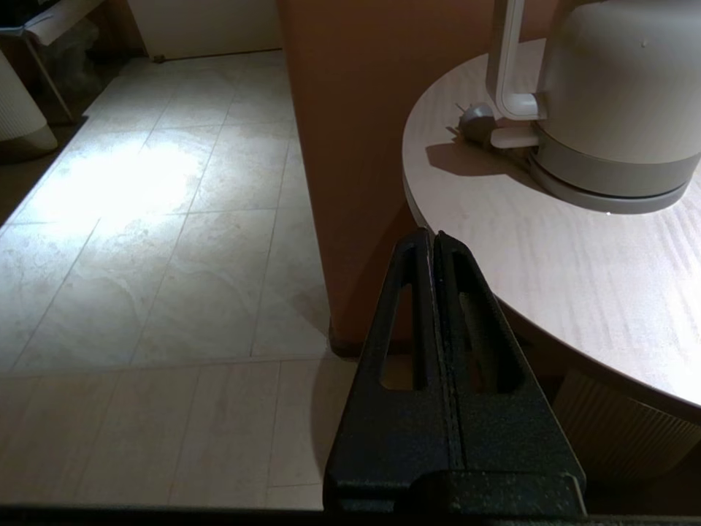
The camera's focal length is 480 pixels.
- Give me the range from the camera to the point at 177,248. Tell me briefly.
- Roughly 1.62 metres from the viewpoint.
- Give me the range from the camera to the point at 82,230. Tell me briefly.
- Roughly 1.74 metres from the viewpoint.
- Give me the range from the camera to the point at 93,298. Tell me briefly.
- Roughly 1.49 metres from the viewpoint.
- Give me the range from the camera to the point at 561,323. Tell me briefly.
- Roughly 0.31 metres from the viewpoint.
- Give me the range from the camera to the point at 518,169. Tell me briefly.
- Roughly 0.44 metres from the viewpoint.
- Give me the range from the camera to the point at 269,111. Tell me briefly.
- Roughly 2.24 metres from the viewpoint.
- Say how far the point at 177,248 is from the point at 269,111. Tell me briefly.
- roughly 0.93 metres
